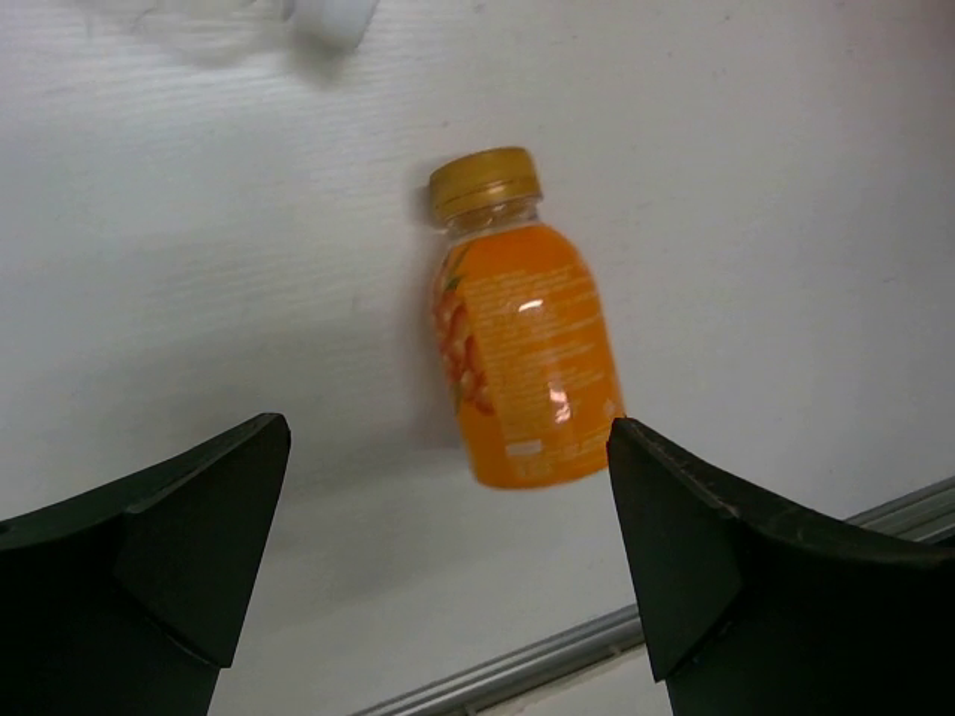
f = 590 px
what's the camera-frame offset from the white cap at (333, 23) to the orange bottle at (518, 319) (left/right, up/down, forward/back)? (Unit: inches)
right 2.2; down 3.4; forward 0.9
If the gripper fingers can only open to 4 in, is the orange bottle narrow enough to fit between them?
yes
